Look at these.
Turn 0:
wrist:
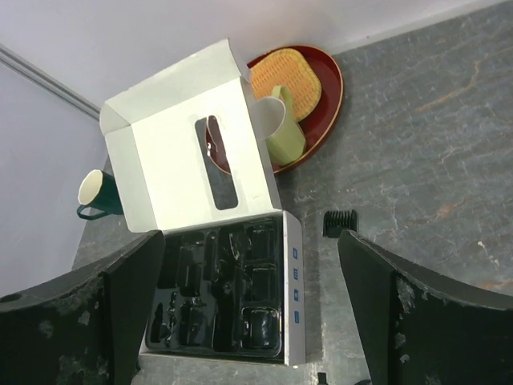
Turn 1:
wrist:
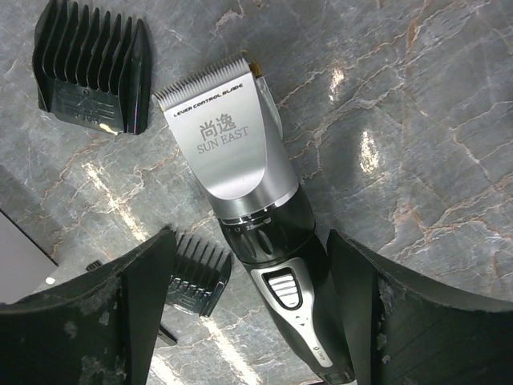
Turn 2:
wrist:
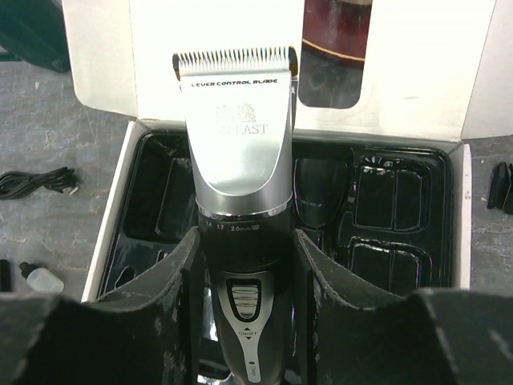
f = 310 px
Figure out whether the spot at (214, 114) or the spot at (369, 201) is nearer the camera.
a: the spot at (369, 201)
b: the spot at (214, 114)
b
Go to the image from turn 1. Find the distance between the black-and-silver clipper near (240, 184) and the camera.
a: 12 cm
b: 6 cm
a
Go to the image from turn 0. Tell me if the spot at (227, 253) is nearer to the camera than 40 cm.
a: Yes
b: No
b
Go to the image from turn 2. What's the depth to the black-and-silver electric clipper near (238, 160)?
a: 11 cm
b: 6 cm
a
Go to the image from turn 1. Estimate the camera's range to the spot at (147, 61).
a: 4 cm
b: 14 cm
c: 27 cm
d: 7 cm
b
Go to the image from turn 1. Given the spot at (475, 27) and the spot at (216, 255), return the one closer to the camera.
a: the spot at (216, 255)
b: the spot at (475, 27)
b
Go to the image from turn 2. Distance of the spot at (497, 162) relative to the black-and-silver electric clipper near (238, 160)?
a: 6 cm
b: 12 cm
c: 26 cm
c
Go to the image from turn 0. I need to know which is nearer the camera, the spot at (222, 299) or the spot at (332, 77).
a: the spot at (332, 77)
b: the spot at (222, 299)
b
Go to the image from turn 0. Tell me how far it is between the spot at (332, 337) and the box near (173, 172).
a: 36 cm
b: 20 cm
a
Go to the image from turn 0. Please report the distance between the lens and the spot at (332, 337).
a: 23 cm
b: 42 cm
b
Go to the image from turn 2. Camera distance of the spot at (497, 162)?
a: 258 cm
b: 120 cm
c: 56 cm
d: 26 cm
d
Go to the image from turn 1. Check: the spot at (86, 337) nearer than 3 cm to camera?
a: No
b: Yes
a
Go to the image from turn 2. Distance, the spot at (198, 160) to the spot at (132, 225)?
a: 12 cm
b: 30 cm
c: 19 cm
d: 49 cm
c
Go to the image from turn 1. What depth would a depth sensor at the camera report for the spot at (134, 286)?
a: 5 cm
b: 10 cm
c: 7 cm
b
